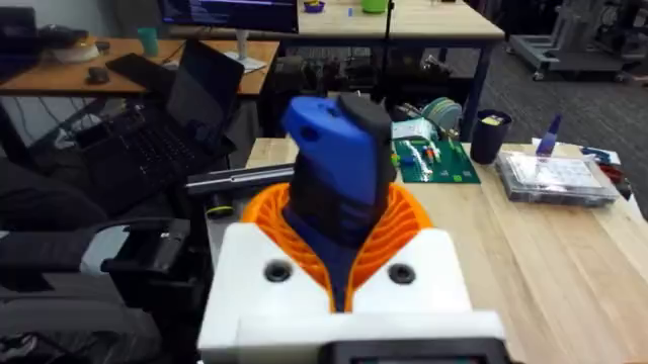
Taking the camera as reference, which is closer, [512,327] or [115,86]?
[512,327]

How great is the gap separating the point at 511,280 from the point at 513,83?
14.293 feet

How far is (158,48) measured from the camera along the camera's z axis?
169.3 cm

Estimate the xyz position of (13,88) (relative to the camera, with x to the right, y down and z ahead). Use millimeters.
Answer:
(-1163, -324, 1383)

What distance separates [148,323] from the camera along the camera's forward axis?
384 mm

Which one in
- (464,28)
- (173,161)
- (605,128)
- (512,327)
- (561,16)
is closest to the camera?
(512,327)

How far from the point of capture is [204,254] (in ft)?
1.143

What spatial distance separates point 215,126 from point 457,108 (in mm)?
774

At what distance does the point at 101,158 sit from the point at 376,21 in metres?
1.978

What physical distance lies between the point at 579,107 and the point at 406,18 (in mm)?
2431

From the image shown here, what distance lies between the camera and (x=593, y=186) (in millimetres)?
756

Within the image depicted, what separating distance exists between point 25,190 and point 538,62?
16.058ft

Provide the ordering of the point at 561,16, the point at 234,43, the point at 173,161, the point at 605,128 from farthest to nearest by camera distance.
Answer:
the point at 561,16, the point at 605,128, the point at 234,43, the point at 173,161

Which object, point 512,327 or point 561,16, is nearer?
point 512,327

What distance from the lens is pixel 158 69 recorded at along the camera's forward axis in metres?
1.503

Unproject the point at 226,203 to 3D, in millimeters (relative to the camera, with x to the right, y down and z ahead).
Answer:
(-77, 21, 279)

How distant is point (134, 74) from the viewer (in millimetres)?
1476

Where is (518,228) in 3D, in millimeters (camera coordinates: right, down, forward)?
(347, 95, 684)

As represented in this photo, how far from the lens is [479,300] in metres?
0.551

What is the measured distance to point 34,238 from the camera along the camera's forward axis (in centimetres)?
36.5

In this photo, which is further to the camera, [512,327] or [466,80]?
[466,80]

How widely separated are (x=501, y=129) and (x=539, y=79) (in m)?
4.318

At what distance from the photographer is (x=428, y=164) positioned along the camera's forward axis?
0.856m
